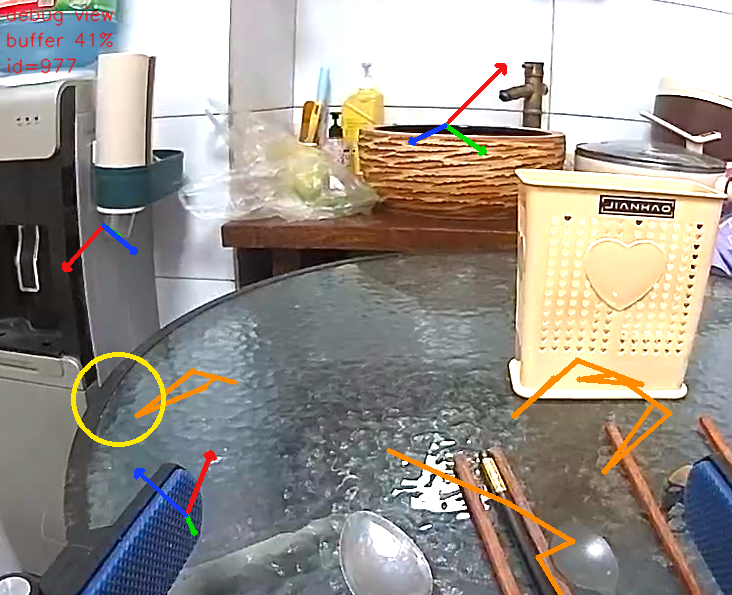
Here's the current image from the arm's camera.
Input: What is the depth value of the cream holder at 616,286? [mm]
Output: 378 mm
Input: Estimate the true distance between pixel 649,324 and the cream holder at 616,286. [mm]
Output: 41 mm
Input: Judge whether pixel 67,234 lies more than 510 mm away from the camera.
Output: yes
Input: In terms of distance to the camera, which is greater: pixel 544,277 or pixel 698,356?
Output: pixel 698,356
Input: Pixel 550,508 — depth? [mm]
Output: 299 mm
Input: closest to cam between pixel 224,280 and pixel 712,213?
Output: pixel 712,213
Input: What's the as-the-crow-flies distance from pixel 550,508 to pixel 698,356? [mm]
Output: 267 mm
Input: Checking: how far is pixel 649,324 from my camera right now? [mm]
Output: 386 mm
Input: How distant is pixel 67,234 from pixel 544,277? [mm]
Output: 707 mm
